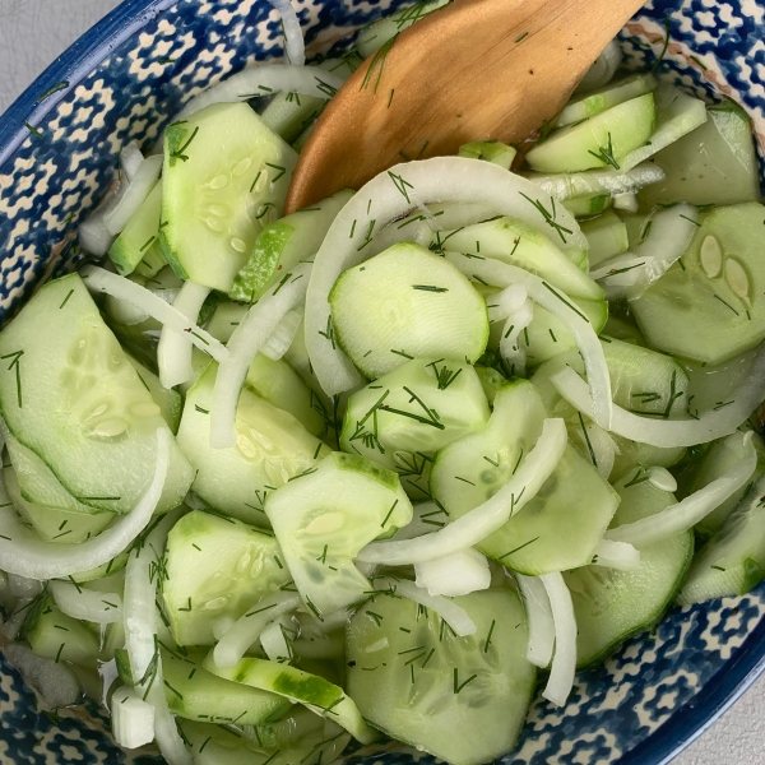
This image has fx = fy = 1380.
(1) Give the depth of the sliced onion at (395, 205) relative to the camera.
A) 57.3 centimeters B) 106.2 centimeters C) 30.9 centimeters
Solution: C) 30.9 centimeters
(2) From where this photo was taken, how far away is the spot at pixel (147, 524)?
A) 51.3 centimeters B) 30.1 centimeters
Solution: B) 30.1 centimeters
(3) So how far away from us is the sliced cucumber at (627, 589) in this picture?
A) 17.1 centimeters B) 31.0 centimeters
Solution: B) 31.0 centimeters
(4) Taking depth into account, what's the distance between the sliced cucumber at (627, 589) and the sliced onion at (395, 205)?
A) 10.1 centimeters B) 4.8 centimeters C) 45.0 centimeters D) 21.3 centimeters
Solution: A) 10.1 centimeters
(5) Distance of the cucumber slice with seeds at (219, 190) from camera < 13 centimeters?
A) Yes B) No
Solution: B) No
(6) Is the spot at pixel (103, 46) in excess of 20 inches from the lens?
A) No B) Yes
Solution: A) No
